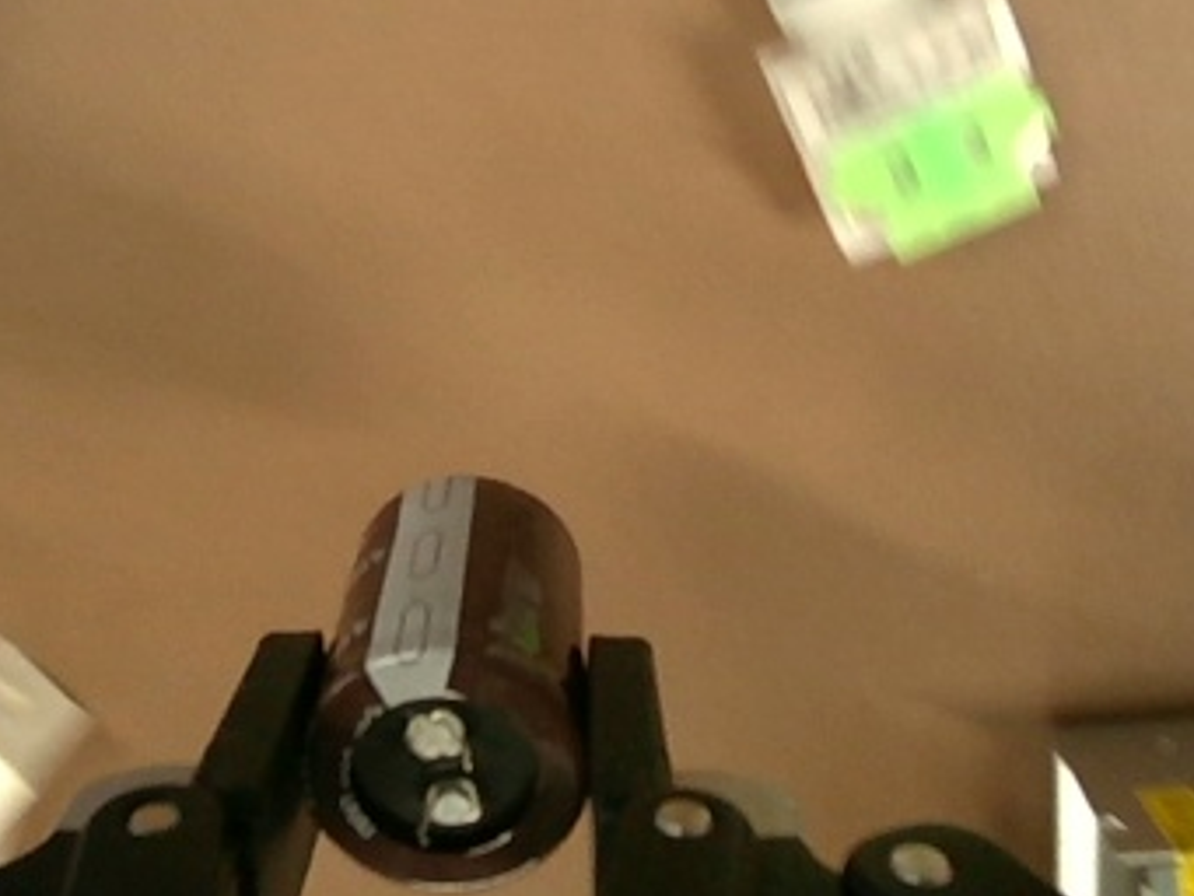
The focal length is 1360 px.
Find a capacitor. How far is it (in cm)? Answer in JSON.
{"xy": [442, 736], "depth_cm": 13.8}
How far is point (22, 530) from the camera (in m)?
0.267
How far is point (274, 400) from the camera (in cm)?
25.8
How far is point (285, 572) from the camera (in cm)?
26.7
